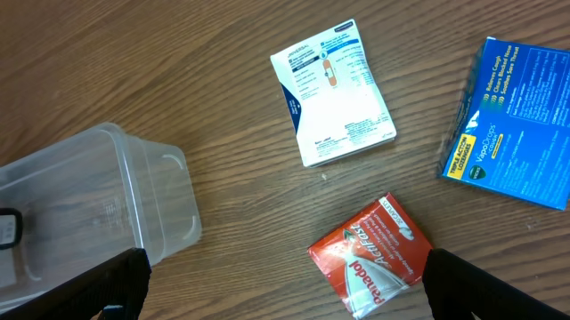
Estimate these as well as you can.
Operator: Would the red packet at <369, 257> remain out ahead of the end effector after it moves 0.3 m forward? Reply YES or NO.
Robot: NO
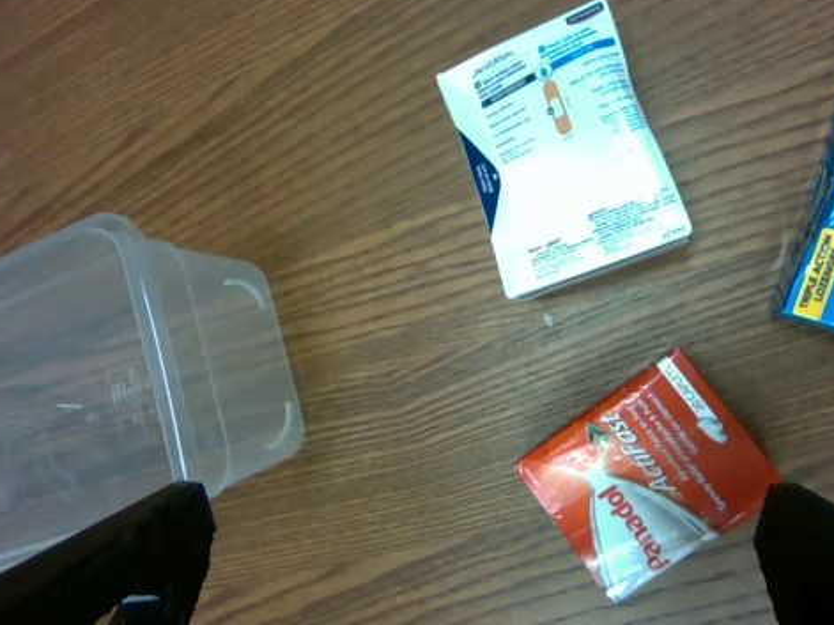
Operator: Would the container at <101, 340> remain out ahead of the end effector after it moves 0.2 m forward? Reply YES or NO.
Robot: YES
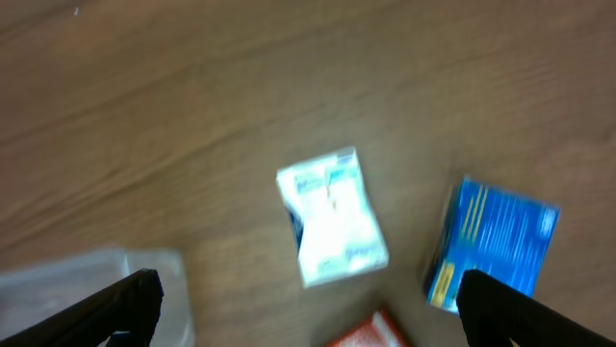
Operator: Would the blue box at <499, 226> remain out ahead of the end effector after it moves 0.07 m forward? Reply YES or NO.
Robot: YES
